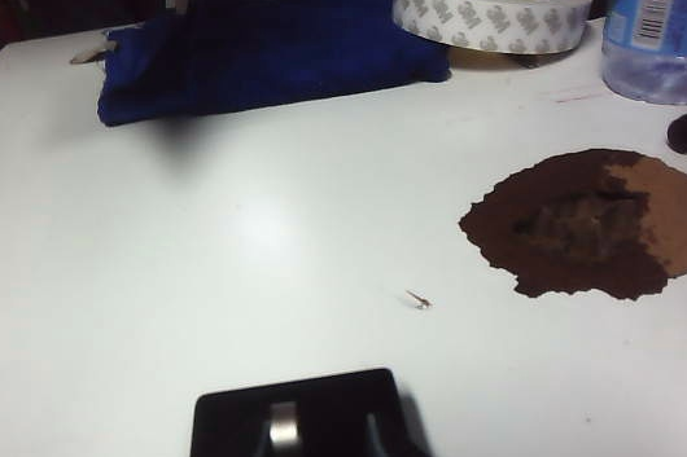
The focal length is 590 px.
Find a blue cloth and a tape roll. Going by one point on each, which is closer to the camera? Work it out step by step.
Blue cloth: at (239, 53), depth: about 36.1 cm
Tape roll: at (484, 11), depth: about 31.2 cm
Depths: 31.2 < 36.1
Closer: tape roll
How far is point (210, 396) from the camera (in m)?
0.157
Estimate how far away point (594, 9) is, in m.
0.380
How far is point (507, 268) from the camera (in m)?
0.205
